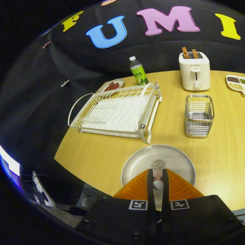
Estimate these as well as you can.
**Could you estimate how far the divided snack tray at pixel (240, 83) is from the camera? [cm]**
Roughly 26.0 centimeters.

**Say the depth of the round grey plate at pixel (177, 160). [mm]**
Roughly 241 millimeters from the viewpoint.

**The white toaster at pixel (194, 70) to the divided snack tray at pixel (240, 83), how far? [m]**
It comes to 0.274 meters.

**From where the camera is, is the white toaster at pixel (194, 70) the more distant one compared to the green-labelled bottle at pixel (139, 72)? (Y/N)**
N

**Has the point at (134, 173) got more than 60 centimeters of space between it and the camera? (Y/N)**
N

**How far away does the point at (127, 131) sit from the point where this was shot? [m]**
Estimated at 0.322 meters.

